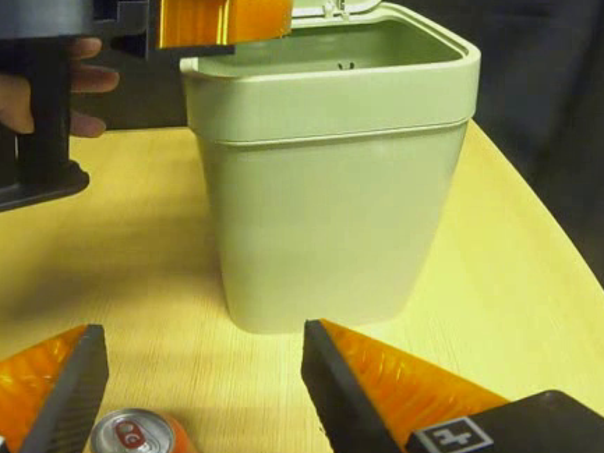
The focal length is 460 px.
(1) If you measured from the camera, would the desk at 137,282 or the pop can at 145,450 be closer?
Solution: the pop can
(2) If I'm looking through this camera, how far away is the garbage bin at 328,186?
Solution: approximately 29.3 cm
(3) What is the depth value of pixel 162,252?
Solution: approximately 48.5 cm
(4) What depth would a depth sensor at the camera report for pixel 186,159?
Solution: approximately 64.4 cm
